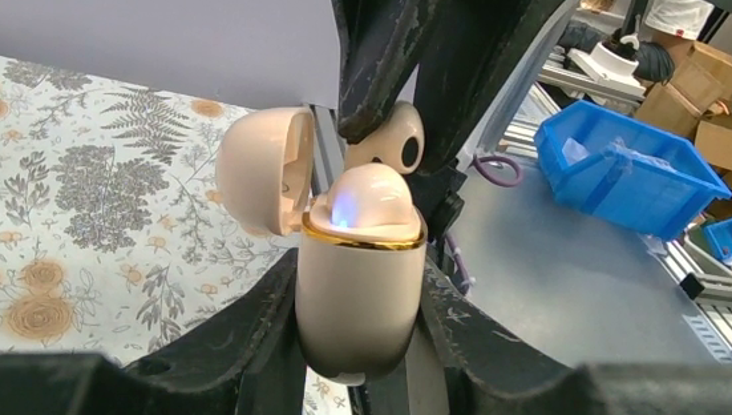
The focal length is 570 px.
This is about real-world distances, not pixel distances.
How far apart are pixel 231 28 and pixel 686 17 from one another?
1.180 meters

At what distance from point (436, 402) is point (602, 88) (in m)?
1.452

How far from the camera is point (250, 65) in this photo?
0.767 m

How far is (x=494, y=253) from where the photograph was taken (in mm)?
690

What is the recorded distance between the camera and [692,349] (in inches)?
26.74

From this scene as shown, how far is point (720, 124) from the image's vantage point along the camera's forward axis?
10.056 feet

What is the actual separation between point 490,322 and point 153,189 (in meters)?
0.526

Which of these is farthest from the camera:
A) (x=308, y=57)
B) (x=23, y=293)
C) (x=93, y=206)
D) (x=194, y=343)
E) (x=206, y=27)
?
(x=308, y=57)

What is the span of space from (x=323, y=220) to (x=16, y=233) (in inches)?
18.48

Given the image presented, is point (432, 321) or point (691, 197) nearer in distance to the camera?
point (432, 321)

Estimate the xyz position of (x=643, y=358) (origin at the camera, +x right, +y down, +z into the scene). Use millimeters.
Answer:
(306, 166, 632)

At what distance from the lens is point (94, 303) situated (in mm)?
444

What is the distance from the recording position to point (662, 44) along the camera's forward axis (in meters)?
1.427

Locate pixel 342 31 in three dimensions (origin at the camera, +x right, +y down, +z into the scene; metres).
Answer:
(-0.006, -0.043, 0.140)

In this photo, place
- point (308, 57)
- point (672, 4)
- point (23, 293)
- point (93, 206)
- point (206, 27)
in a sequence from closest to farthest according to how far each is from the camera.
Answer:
point (23, 293)
point (93, 206)
point (206, 27)
point (308, 57)
point (672, 4)

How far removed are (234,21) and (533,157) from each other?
20.63 inches

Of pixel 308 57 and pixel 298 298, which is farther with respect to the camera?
pixel 308 57

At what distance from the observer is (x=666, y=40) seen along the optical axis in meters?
1.420

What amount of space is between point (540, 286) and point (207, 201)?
0.388m

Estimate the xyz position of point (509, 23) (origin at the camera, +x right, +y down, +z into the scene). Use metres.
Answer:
(0.032, -0.041, 0.126)

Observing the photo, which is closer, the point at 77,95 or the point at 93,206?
the point at 93,206

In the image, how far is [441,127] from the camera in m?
0.130

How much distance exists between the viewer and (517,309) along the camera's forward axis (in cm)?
62.2
